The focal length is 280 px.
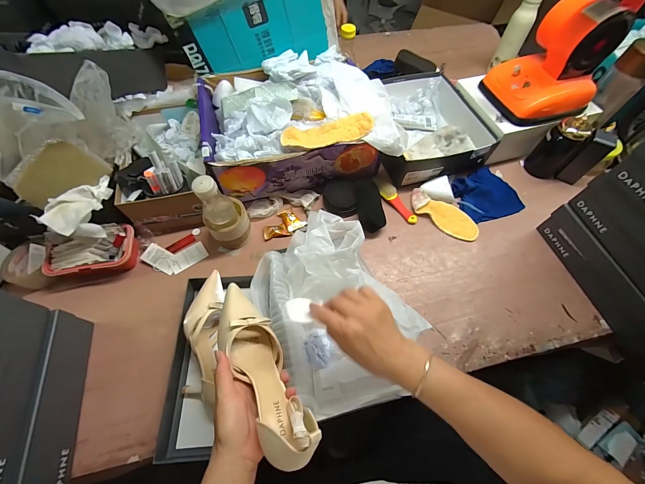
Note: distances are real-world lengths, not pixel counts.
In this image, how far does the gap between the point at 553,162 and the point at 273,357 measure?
0.803 meters

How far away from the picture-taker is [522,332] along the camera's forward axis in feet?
1.828

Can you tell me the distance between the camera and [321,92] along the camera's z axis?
2.149 feet

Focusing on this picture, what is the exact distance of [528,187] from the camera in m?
0.735

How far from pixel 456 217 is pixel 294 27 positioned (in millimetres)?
592

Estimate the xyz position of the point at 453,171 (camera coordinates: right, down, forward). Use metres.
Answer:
(0.333, -0.178, 0.719)

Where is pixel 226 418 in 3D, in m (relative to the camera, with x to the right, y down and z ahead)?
(-0.108, 0.198, 0.319)

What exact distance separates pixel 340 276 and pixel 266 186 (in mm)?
315

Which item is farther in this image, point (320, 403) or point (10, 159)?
point (10, 159)

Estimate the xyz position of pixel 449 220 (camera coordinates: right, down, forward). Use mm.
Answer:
(302, -50, 672)

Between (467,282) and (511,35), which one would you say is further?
(511,35)

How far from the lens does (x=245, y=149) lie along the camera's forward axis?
599 mm

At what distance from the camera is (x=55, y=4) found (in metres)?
0.656

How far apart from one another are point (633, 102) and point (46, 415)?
133.5 centimetres

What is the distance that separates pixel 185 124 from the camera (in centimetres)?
71.7

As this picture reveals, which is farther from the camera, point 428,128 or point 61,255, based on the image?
point 428,128

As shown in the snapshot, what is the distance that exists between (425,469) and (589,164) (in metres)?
0.765

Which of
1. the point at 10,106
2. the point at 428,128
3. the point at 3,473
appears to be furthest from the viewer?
the point at 428,128

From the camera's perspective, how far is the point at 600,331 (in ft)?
1.855

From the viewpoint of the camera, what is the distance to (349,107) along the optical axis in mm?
629

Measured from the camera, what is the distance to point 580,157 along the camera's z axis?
68.6cm

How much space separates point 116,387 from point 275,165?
0.516 m

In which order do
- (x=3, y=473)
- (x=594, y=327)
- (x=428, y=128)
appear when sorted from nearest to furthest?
(x=3, y=473) → (x=594, y=327) → (x=428, y=128)
